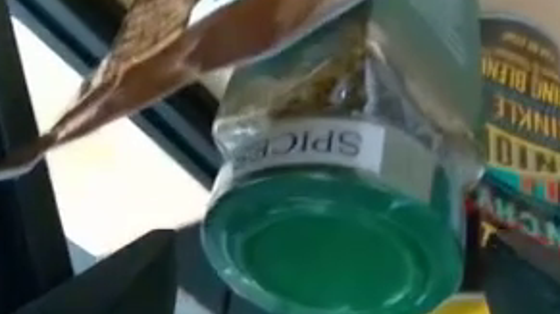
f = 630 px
**How far away does the spot at [497, 313] sit from the point where this was shot?
Options: 5 centimetres | 2 centimetres | 10 centimetres**
10 centimetres

**How far is the spot at [280, 149] from where the picture was taken?
Options: 19 centimetres | 10 centimetres | 5 centimetres**
10 centimetres

**Estimate the distance that separates the spot at [322, 261] and the spot at [497, 313].
Options: 12 centimetres | 3 centimetres | 6 centimetres**
3 centimetres

**From this vantage point, how far off is the spot at [368, 81]?
Options: 7 centimetres | 5 centimetres | 11 centimetres**
11 centimetres

**What is the distance between the camera and the spot at [433, 272]?
Options: 6 centimetres | 10 centimetres**
10 centimetres

**Between the spot at [322, 261] and the spot at [168, 58], what's closest to the camera?
Options: the spot at [322, 261] | the spot at [168, 58]**
the spot at [168, 58]

**What's the range from the camera to the spot at [341, 133]?
Options: 10 centimetres | 16 centimetres**
10 centimetres

